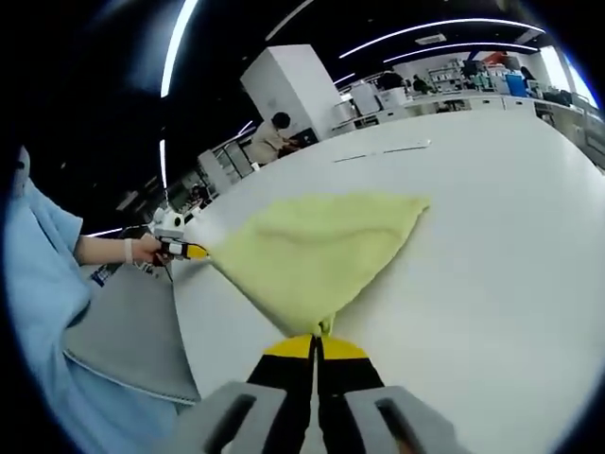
Need to know the nearer one: the garment at (312, 251) or the spot at (443, 304). -> the spot at (443, 304)
Need to know the nearer one: the spot at (353, 78) or the spot at (216, 290). -> the spot at (216, 290)
Need to know the nearer one: the spot at (344, 110) or the spot at (174, 227). -> the spot at (174, 227)
Need to know the nearer one: the spot at (413, 357) or the spot at (263, 237). -> the spot at (413, 357)
Checking: how far is the spot at (344, 110) from the spot at (263, 237)? Round it. -> around 257 cm
